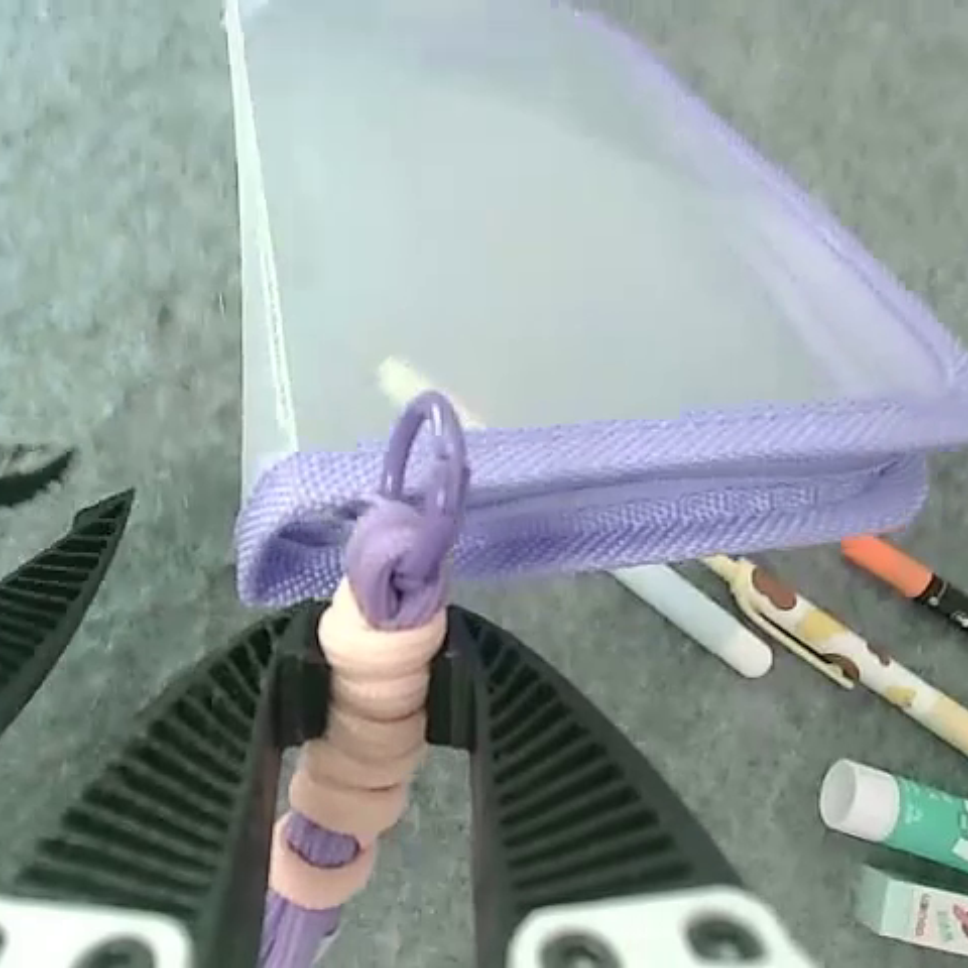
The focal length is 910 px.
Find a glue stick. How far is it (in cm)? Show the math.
Pixel: (936, 817)
Edge pixels: (938, 862), (959, 797)
Size in the image = sqrt((959 - 938)**2 + (862 - 797)**2) = 68 px
Physical size ~ 1.9 cm
Distance = focal length * physical size / size in the image = 910 * 1.9 / 68 = 25.4 cm
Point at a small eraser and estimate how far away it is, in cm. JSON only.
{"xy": [956, 918], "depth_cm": 25.9}
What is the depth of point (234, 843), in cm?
8.7
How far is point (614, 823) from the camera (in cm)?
9.0
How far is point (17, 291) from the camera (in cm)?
29.2
